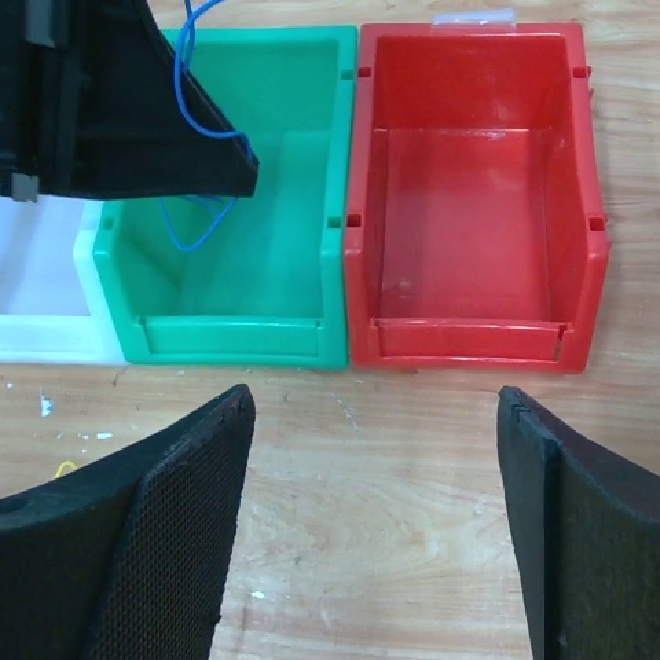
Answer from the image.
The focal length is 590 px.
Q: Looking at this image, would you say the green plastic bin at pixel column 233, row 303 sits within 10 centimeters of the gripper's fingertips in a direct line?
A. No
B. Yes
A: A.
Q: Taking the red bin at pixel column 476, row 233 as the fixed target, in which direction, right or left, must the green plastic bin at pixel column 233, row 303 travel within the frame?
A. left
B. right
A: B.
